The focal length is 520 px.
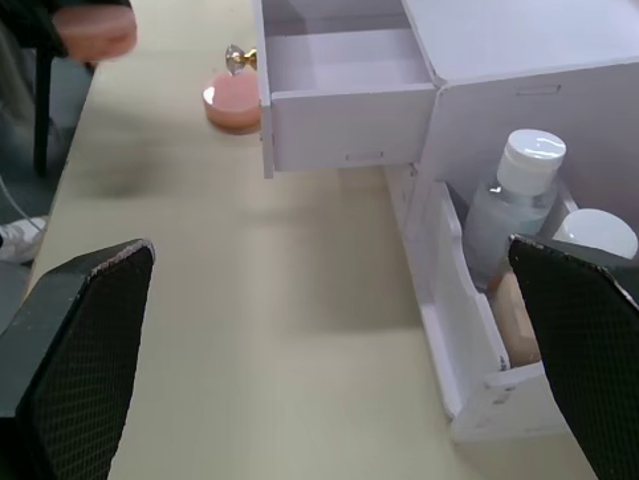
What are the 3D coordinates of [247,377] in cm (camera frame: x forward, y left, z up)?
(27.1, 3.7, -7.0)

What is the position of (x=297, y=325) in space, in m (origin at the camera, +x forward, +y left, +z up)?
(0.291, 0.012, -0.047)

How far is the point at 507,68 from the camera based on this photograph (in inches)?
9.39

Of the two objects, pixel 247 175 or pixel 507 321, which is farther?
pixel 247 175

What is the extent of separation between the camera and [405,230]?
312mm

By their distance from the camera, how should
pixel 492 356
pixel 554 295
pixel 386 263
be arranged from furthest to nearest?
pixel 386 263
pixel 492 356
pixel 554 295

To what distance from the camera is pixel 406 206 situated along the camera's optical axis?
0.302 metres

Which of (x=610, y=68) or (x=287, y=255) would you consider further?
(x=287, y=255)

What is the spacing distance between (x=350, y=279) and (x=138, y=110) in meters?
0.226

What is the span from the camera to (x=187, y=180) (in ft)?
1.174

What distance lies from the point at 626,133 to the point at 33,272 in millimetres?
337

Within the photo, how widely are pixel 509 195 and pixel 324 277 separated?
122mm

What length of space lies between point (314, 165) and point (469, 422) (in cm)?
13.9

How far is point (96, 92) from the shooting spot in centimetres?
42.1

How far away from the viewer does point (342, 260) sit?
0.319 metres

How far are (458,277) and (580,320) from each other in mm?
162

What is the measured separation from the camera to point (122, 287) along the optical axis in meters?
0.083

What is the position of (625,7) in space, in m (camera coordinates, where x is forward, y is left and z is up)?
(0.276, -0.161, 0.123)

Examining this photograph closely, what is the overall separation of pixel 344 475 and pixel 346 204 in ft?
0.541

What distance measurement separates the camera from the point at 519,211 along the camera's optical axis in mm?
227

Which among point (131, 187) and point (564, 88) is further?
point (131, 187)

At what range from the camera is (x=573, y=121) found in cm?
25.1

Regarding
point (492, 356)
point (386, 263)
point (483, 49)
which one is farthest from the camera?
point (386, 263)
